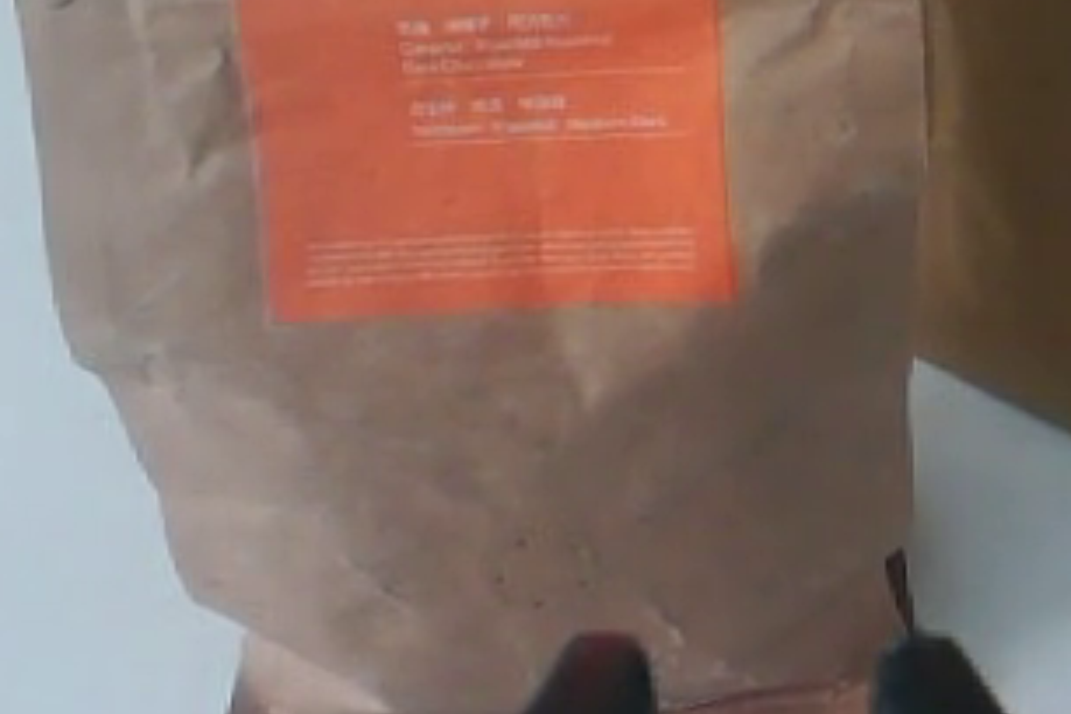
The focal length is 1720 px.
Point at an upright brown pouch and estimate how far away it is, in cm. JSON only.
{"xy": [484, 208], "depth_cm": 24.0}
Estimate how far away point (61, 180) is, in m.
0.238
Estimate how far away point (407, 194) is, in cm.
23.9
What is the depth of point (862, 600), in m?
0.290
